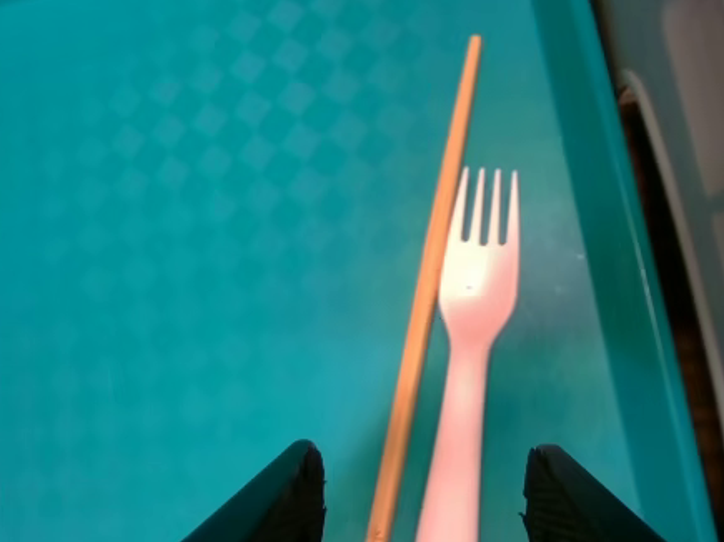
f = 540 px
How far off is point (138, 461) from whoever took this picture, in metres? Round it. The depth is 0.20m.
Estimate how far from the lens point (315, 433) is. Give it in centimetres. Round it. Approximately 19cm.
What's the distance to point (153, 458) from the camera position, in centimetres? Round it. About 20cm from the camera.
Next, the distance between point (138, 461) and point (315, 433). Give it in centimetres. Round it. 7cm or so.
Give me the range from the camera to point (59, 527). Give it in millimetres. 209mm, roughly.
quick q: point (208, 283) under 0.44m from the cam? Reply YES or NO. YES
